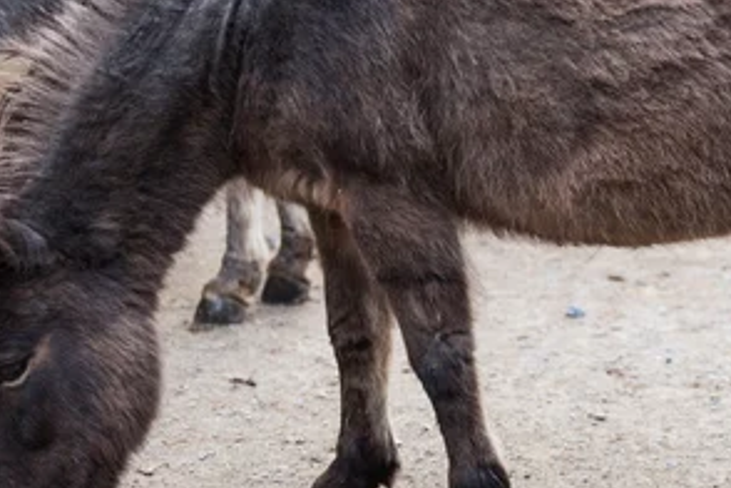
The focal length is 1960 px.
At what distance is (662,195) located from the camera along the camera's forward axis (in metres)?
4.10

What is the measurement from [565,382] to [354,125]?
1.70 metres

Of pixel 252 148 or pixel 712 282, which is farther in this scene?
pixel 712 282

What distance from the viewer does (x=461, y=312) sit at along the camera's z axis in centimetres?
418

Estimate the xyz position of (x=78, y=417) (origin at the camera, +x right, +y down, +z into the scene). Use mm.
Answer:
(-588, 355, 4071)

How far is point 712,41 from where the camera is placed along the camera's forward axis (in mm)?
4009

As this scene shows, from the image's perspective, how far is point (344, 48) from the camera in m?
4.06

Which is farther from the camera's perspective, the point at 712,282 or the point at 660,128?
the point at 712,282

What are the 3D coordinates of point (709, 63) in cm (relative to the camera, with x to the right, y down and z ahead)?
(71, -37, 401)

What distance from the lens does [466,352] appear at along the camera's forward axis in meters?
4.19

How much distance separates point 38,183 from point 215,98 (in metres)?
0.41

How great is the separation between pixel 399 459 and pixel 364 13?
1.14m

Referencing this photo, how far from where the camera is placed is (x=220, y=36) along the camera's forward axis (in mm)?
4199

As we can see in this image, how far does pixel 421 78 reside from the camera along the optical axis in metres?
4.07

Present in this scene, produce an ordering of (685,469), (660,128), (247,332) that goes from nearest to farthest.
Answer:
(660,128), (685,469), (247,332)

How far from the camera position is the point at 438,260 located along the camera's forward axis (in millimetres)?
4128

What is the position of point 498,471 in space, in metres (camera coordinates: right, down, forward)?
(0.29, 0.49, 4.25)

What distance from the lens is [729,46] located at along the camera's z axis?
13.1ft

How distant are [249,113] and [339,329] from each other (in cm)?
62

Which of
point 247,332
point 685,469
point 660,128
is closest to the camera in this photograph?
point 660,128

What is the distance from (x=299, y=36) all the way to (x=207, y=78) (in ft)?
0.79

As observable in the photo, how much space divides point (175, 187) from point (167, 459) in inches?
39.6

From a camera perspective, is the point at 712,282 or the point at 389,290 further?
the point at 712,282
